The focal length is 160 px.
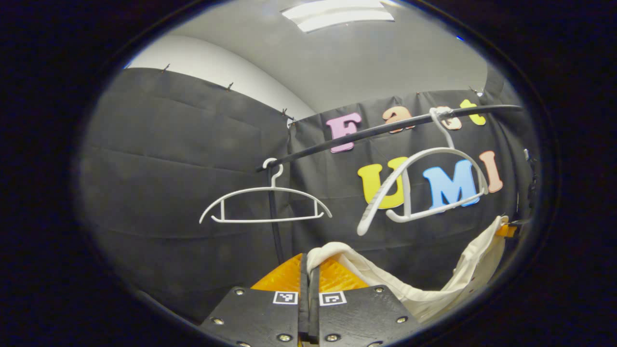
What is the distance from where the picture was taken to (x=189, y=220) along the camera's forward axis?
21.04 inches

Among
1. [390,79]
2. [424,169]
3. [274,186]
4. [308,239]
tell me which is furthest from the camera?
[390,79]

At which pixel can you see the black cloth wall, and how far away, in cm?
(182, 159), 56.7 cm

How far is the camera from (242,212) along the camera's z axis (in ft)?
2.575

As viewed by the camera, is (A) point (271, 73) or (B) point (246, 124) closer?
(B) point (246, 124)

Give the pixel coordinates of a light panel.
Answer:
(337, 11)

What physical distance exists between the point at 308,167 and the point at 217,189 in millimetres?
649

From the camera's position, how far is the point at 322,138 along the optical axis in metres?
1.155

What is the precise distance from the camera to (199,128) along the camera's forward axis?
669 mm

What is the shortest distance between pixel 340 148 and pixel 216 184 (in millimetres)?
829

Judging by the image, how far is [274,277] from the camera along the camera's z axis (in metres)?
0.085

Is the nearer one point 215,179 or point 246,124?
point 215,179

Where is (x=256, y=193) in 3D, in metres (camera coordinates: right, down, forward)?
(-0.313, 0.120, 0.901)

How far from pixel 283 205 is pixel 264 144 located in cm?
51.4

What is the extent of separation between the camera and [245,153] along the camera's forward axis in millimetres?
915

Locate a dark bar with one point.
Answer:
(385, 129)

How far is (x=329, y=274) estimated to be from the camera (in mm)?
90

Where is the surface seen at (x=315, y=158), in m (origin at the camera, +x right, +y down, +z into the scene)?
(0.063, -0.144, 1.116)

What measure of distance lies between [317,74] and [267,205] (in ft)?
6.707

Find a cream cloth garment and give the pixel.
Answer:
(424, 294)

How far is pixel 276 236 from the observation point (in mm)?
417

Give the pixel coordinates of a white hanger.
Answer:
(424,193)
